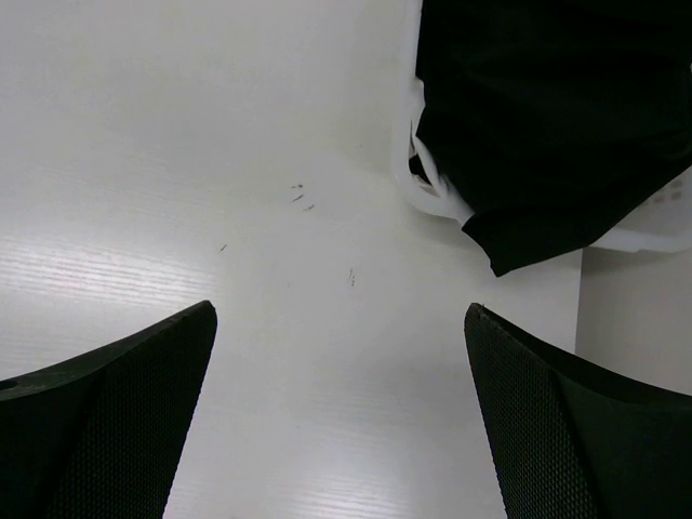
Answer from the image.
[request] Suppose a half-photo thumbnail must exclude the black skirt at pixel column 551, row 108. Which half, right or left, should it show? Format: JSON
[reply] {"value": "left"}
[request] Coming at the black skirt at pixel column 551, row 108 from the side opposite the gripper: is that from the left or right in the image? Format: JSON
[reply] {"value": "right"}
